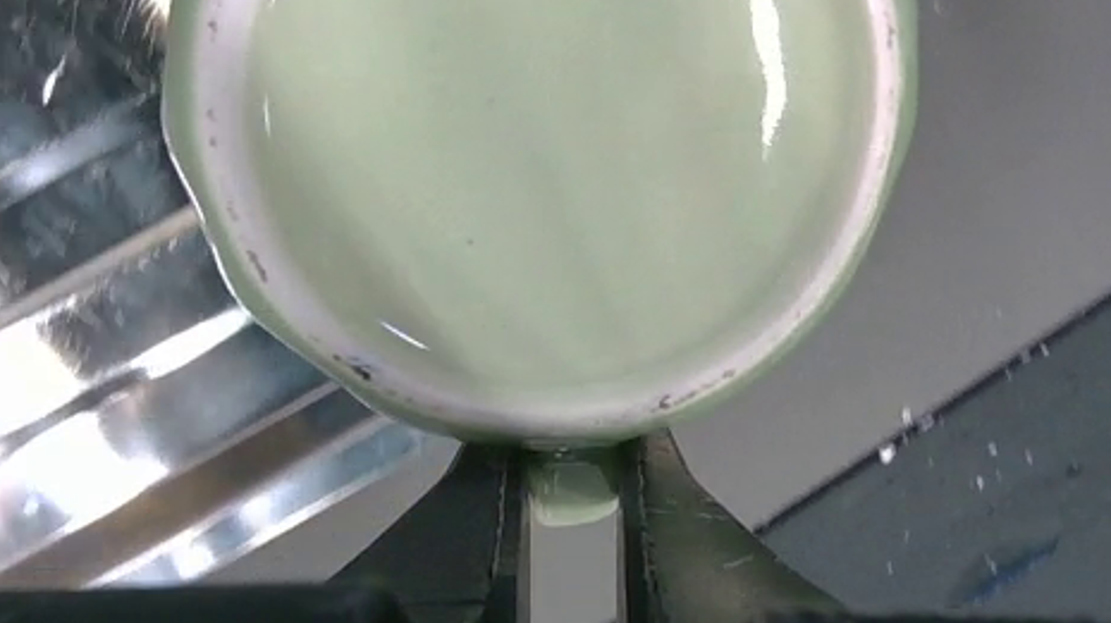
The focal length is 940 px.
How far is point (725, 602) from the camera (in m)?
0.073
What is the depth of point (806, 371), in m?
0.236
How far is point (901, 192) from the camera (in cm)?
22.6
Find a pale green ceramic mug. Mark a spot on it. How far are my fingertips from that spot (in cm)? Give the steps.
Where the fingertips would meet: pixel (579, 425), depth ≈ 14.9 cm
Pale green ceramic mug: pixel (543, 70), depth ≈ 9.5 cm
Forward = object depth - fingertip depth = 9.5 - 14.9 = -5.4 cm
Right of the fingertips ≈ -0.4 cm
Down from the fingertips ≈ -4.3 cm
Total distance = √(forward² + right² + down²) = √((-5.4)² + (-0.4)² + (-4.3)²) = 6.9 cm
